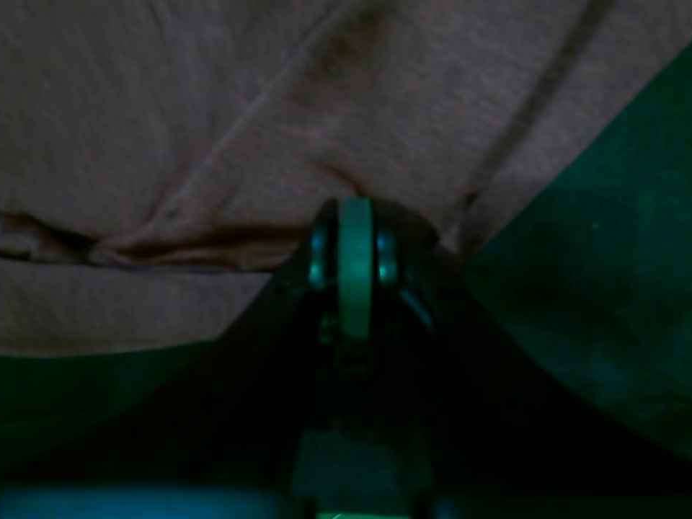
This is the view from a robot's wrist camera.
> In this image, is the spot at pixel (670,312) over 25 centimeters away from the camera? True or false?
False.
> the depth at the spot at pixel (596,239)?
10.1 centimeters.
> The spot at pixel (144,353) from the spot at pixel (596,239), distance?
15.5 centimeters.
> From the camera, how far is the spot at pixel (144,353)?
15.0 centimeters.
